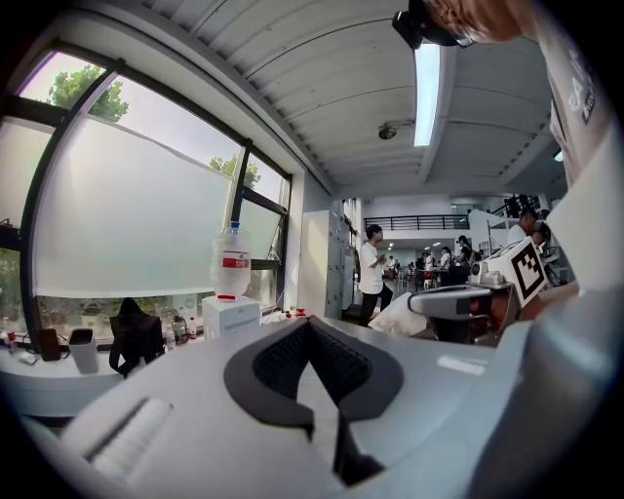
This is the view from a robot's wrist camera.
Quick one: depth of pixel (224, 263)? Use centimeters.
It's 80.5 cm away.
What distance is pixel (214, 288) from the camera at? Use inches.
Somewhere near 32.3 in.
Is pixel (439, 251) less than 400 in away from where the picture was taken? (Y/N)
Y
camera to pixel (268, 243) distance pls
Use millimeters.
Maybe 2074 mm.
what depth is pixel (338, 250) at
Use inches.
It's 88.6 in away.
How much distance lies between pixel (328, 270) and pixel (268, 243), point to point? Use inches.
My estimate is 36.5 in.
